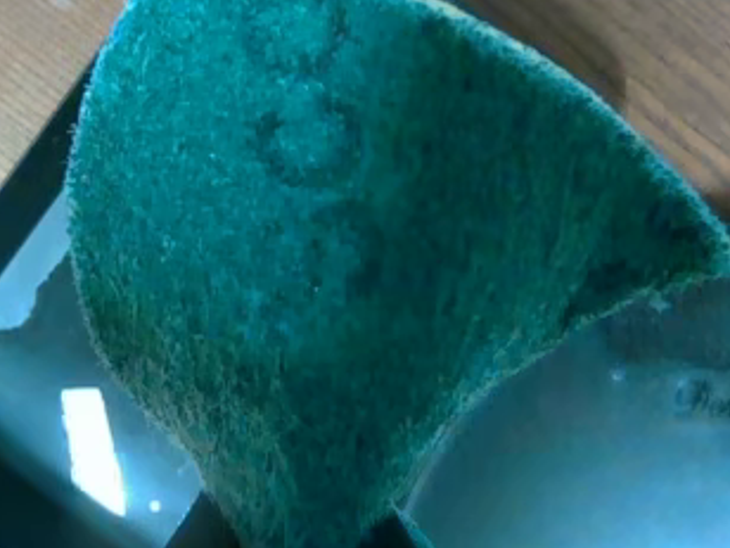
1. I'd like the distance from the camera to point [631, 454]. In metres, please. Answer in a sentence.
Its depth is about 0.34 m.
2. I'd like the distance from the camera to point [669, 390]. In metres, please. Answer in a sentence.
Its depth is about 0.34 m.
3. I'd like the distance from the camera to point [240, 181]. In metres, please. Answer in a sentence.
Its depth is about 0.07 m.
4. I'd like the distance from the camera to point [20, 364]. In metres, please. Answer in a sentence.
Its depth is about 0.32 m.
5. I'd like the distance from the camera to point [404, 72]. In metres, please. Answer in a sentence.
Its depth is about 0.07 m.
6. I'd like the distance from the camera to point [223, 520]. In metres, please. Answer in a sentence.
Its depth is about 0.08 m.
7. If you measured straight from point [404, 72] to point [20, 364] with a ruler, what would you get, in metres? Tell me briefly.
Straight line: 0.30 m.
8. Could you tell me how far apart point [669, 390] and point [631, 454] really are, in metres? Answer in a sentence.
The distance is about 0.03 m.
